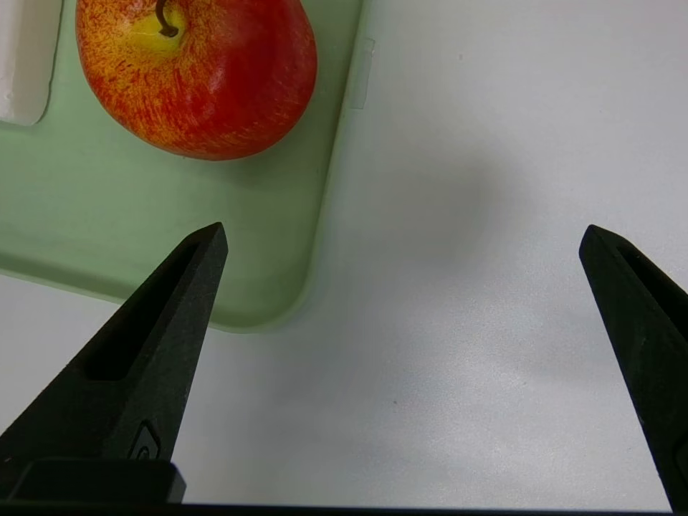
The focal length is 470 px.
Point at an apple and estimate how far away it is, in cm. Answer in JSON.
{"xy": [200, 65], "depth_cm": 14.2}
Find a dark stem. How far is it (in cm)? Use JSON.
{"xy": [168, 31], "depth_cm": 15.0}
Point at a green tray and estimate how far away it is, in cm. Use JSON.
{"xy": [53, 203], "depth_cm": 22.8}
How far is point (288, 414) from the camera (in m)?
0.224
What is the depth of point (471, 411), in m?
0.214
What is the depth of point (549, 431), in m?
0.210
